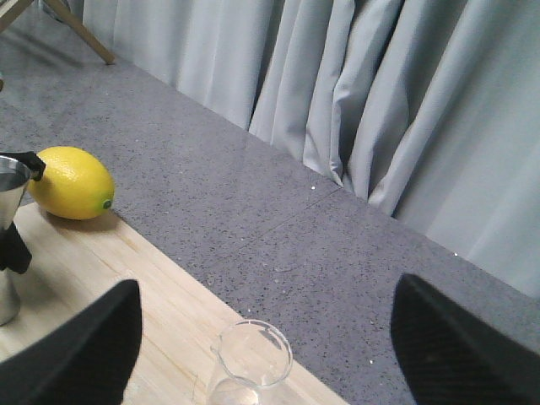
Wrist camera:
Is the black handle at (27,158) beyond where the jaws end up after a 100 mm advance along their pointing direction? Reply YES or NO.
YES

side-to-side offset of the black handle at (27,158) from fingertips
Answer in a sentence.
The left/right gap between the gripper fingers and the black handle at (27,158) measures 181 mm to the left.

